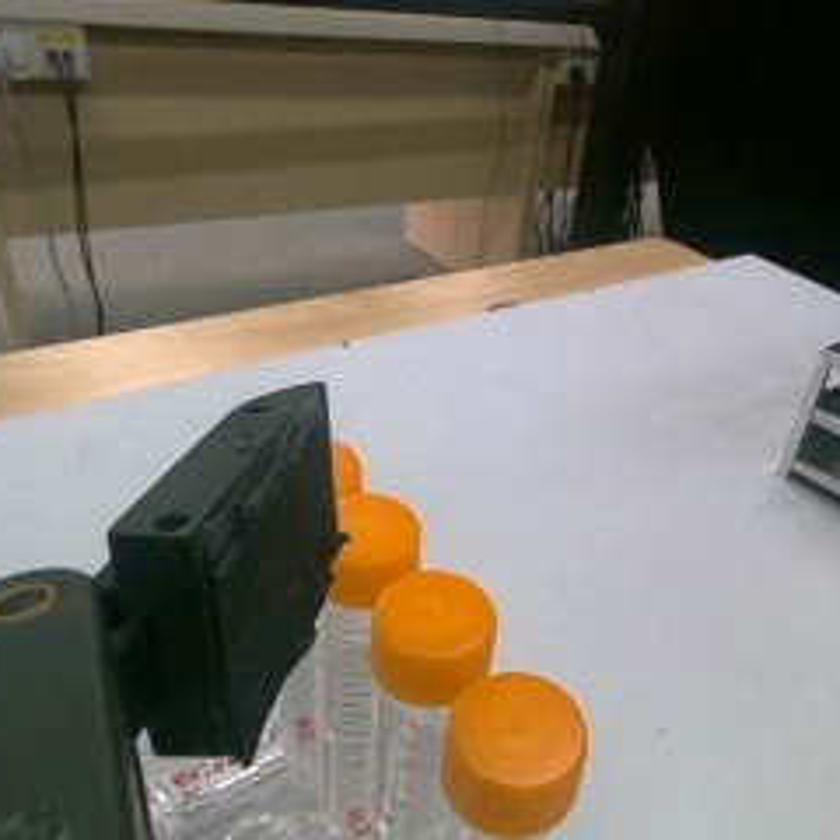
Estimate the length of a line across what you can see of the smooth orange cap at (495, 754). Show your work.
True size ≈ 2.0 cm
Opposite edges: (442, 754), (586, 754)
Size in the image = 586 - 442 = 144 px
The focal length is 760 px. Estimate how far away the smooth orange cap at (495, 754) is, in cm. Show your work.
Distance = focal length * true size / size in the image = 760 * 2.0 / 144 = 10.6 cm
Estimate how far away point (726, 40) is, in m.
1.34
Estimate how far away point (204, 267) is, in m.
2.11
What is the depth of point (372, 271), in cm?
222.5
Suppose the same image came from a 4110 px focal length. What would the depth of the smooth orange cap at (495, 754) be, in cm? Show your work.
Distance = focal length * true size / size in the image = 4110 * 2.0 / 144 = 57.1 cm
